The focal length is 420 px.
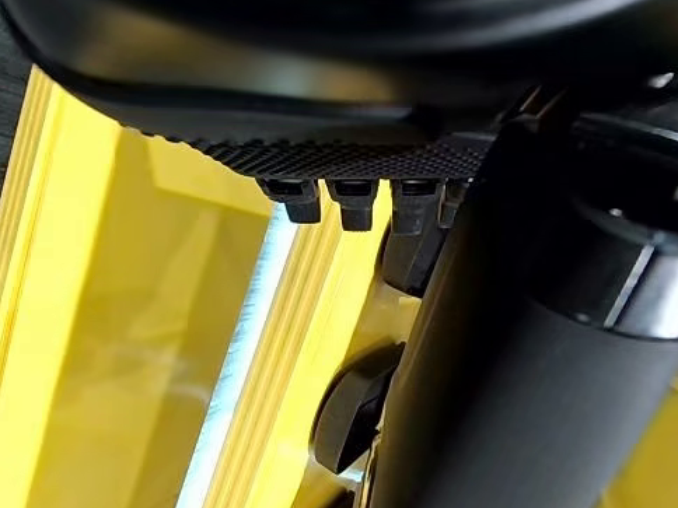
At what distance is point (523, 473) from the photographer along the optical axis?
6.2cm

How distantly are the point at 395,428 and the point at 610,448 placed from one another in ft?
0.124

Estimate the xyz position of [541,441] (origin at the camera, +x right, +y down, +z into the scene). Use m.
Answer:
(0.030, 0.029, 0.061)

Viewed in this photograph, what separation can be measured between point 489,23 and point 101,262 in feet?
2.240

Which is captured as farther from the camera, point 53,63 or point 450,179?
point 450,179

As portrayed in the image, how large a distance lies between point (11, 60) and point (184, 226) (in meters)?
0.313

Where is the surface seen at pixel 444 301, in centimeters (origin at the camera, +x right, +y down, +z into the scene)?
(1.9, 0.9, 7.3)

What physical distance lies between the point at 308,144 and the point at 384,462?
65 mm

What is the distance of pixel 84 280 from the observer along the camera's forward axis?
624 millimetres

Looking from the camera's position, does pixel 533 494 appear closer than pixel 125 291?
Yes

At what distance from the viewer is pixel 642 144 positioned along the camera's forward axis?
0.054 metres

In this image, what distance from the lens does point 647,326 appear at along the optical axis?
5.3cm

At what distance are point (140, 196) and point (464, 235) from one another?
0.655 metres

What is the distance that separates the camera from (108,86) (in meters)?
0.063

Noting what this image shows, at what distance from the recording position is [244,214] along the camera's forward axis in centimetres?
83.9

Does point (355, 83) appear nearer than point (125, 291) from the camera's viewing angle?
Yes

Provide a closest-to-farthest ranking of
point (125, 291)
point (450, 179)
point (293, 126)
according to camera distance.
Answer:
point (293, 126), point (450, 179), point (125, 291)

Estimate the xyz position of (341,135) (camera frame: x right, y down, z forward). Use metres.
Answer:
(0.000, -0.019, 0.068)

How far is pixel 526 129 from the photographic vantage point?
5.9 cm

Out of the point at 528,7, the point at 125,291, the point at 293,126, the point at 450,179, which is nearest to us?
the point at 528,7

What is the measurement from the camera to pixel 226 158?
0.093 meters

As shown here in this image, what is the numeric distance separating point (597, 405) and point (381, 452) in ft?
0.152

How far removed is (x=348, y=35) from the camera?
5.0 centimetres
